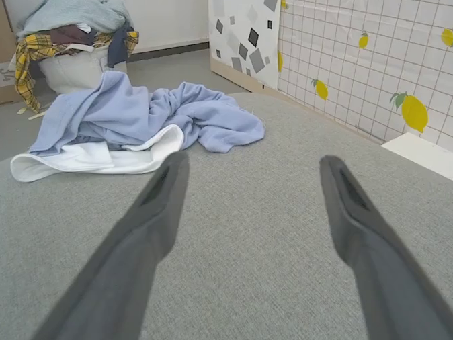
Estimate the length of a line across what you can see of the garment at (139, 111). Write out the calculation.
Real span: about 25.7 cm
Edge pixels: (46, 113), (245, 110)
Span in the image = sqrt((245 - 46)^2 + (113 - 110)^2) = 199 px
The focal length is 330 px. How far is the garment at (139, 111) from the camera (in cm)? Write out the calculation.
Distance from the camera = focal length * real span / span in the image = 330 * 25.7 / 199 = 42.6 cm
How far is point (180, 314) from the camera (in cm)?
24.3
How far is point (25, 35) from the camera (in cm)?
132.3
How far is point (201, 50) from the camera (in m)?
2.163
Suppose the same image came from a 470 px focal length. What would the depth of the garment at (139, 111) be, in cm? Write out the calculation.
Distance from the camera = focal length * real span / span in the image = 470 * 25.7 / 199 = 60.7 cm
